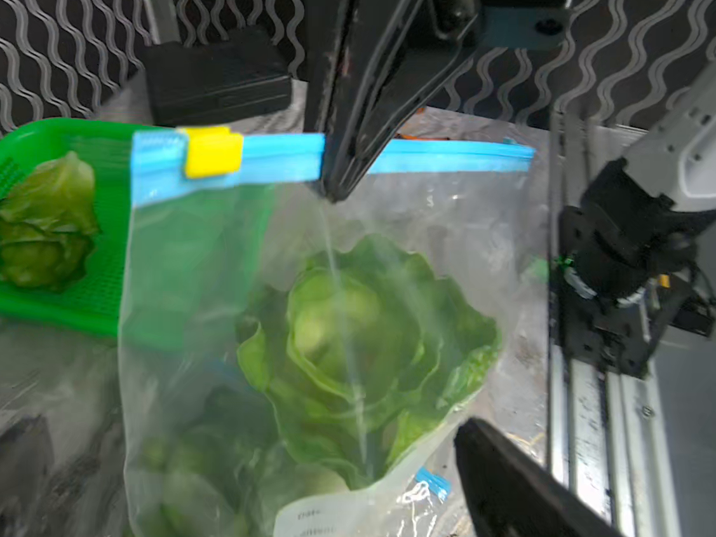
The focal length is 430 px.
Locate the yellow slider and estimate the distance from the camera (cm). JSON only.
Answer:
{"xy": [215, 153], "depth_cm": 9.4}

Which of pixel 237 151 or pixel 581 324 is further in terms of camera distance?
pixel 581 324

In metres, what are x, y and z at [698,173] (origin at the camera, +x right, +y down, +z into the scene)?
(0.260, -0.075, 0.404)

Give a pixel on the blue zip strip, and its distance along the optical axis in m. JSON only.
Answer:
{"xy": [281, 157], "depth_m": 0.108}

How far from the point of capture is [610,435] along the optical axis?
46.8cm

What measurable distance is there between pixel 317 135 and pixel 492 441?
0.253 feet

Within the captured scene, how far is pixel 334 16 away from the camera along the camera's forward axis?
11.5cm

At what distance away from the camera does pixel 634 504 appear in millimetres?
438

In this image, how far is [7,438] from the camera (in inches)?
3.03

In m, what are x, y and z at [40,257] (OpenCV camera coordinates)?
(-0.337, -0.007, 0.396)

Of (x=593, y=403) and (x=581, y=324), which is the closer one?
(x=593, y=403)

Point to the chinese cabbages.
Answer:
[359, 345]

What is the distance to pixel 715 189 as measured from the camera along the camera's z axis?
41.4 cm

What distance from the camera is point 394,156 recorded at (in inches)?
5.59

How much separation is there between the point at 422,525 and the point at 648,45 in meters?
0.625

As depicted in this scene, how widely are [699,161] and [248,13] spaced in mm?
674

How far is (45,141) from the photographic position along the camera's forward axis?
18.90 inches

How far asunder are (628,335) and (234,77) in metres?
0.578

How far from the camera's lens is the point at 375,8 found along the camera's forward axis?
11.2cm

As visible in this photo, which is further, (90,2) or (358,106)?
(90,2)
